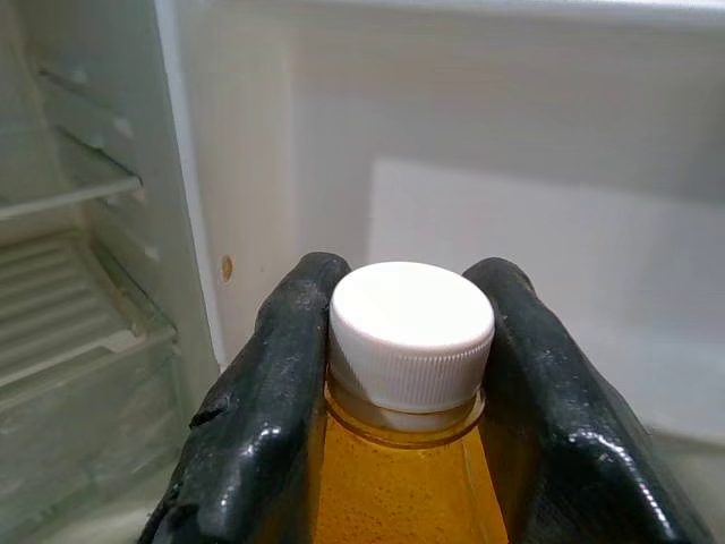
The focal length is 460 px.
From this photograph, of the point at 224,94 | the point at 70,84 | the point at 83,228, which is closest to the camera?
the point at 224,94

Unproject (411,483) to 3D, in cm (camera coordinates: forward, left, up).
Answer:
(7.6, -0.8, -3.7)

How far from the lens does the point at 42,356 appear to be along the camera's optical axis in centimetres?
45.6

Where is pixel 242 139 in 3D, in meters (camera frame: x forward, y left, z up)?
(0.261, 0.068, 0.072)

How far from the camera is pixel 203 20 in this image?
0.209m

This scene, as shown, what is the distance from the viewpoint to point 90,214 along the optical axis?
0.616 metres

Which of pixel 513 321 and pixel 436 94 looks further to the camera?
pixel 436 94

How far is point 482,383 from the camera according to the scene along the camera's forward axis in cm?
8.0

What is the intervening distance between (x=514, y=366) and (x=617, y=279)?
25.3cm

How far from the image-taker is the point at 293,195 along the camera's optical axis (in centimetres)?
30.9

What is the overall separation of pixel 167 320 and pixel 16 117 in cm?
32.4

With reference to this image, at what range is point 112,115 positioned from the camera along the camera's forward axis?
42.5 centimetres

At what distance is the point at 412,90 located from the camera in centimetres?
25.7

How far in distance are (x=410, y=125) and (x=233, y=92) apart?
10.2cm

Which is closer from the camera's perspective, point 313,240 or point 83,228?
point 313,240

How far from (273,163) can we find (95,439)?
442mm

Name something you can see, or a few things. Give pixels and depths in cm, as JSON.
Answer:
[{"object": "white cap", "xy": [411, 329], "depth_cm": 7.0}]

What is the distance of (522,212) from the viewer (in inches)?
10.89
